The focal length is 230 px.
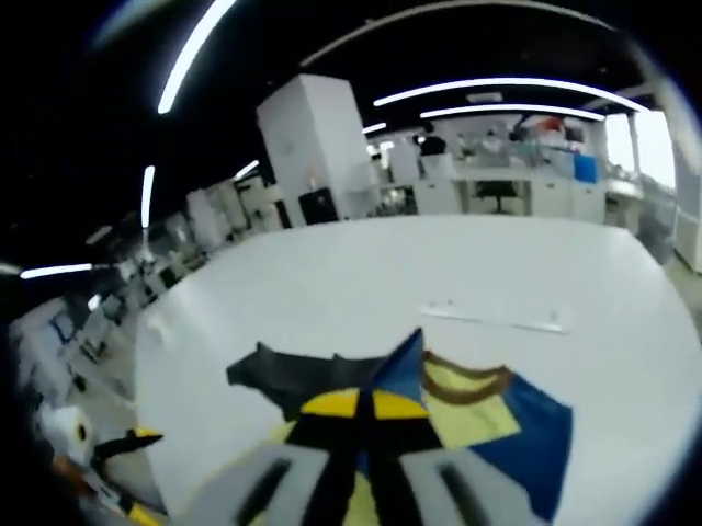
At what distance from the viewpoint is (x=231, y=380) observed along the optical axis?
365 millimetres

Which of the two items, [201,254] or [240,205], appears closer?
[201,254]

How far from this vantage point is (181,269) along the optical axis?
12.960 ft

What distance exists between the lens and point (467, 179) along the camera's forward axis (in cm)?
188.7

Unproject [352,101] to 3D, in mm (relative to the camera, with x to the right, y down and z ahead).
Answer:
(-104, -2659, 2575)

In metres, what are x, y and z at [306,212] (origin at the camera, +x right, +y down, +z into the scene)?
(-0.651, -0.880, 2.675)

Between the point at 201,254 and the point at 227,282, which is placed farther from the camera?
the point at 201,254

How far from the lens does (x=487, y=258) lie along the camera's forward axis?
0.516 meters

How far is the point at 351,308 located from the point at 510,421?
1.210ft

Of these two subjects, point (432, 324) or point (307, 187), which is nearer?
point (432, 324)

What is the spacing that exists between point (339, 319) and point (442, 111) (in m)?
6.406

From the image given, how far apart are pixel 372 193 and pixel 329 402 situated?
120.55 inches

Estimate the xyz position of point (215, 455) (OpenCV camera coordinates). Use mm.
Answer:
(-216, 258, 221)

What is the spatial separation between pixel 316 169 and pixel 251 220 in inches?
159.43

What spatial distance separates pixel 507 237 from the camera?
23.02 inches

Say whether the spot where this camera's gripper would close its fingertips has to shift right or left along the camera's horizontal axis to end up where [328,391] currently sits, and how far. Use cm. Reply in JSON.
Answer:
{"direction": "left", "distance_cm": 5.5}

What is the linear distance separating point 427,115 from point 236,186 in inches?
212.28

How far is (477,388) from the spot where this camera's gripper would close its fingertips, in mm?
193

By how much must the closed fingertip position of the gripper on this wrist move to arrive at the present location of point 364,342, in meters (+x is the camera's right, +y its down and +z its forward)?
(-0.003, 0.045, 0.257)

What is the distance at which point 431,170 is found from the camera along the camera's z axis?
2046 mm

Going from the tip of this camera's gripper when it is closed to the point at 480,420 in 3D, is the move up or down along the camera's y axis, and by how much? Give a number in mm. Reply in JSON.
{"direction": "down", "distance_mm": 102}

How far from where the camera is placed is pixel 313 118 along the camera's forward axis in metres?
2.147

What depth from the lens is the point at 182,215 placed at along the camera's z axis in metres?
4.235

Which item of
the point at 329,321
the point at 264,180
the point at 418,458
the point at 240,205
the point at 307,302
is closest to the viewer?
the point at 418,458

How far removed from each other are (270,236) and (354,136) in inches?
85.18

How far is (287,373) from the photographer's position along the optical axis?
1.131 feet

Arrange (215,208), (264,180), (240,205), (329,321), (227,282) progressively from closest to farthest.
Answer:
1. (329,321)
2. (227,282)
3. (264,180)
4. (215,208)
5. (240,205)
